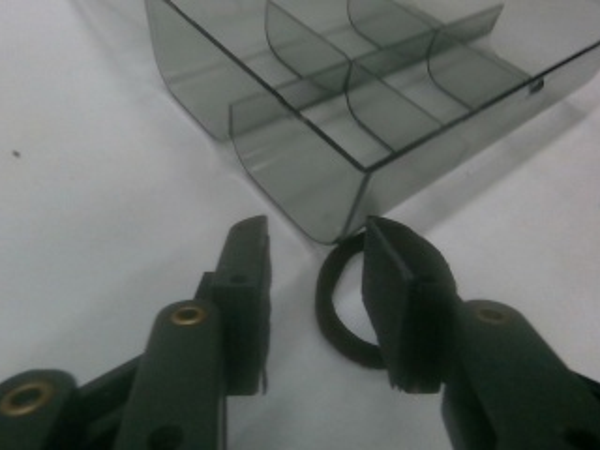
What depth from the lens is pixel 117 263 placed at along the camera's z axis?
12.8 centimetres

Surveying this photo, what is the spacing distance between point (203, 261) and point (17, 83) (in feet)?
0.408

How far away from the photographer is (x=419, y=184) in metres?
0.148

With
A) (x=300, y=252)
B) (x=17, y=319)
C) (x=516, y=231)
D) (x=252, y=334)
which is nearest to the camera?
(x=252, y=334)

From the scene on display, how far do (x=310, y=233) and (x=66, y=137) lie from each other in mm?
104

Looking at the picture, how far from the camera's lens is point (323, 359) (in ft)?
0.396

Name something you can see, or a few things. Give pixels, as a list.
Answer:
- black ring [340,304]

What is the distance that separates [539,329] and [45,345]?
153 mm

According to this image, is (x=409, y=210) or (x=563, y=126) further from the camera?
(x=563, y=126)

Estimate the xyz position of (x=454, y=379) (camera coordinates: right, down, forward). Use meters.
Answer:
(0.024, 0.025, 0.066)

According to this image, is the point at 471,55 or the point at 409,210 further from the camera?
the point at 471,55

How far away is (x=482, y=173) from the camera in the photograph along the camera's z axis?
0.181 meters

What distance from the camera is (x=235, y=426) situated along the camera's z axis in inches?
4.18

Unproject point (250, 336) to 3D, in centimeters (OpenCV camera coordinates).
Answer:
(-0.9, 2.0, 7.3)

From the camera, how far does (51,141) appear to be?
0.506ft

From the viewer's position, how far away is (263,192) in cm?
15.6

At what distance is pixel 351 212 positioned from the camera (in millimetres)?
119

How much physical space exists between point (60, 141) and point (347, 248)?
119 mm
